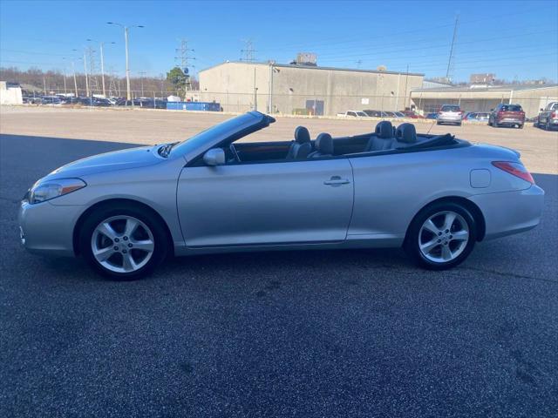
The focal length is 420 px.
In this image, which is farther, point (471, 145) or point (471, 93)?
point (471, 93)

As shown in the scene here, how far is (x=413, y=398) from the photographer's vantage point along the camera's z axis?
233 cm

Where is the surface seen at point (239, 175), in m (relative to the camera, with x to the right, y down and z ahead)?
(-0.34, -0.29, 3.58)

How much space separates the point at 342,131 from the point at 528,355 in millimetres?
20924

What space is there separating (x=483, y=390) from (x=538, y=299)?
4.95 ft

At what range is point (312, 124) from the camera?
28844 millimetres

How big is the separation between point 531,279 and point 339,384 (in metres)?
2.50

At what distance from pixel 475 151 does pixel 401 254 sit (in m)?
1.29

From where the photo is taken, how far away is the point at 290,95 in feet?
182

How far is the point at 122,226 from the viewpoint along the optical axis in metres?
3.63

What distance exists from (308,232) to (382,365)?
143 cm

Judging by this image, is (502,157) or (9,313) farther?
(502,157)

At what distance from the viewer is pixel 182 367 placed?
8.42 ft

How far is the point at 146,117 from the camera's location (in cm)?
3422

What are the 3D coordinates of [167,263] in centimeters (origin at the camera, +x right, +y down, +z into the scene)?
(-109, 53, 413)

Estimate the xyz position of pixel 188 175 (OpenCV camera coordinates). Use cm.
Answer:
(-76, -28, 356)

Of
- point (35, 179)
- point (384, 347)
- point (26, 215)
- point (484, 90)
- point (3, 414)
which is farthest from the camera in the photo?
point (484, 90)

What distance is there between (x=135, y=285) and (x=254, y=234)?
43.8 inches

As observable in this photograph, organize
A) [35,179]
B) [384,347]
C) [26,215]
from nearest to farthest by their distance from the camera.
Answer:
[384,347] → [26,215] → [35,179]

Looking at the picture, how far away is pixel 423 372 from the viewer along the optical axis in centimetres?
255

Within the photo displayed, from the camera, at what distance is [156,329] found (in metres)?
2.97

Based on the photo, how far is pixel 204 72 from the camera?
69.9 metres

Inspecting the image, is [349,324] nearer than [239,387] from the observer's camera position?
No
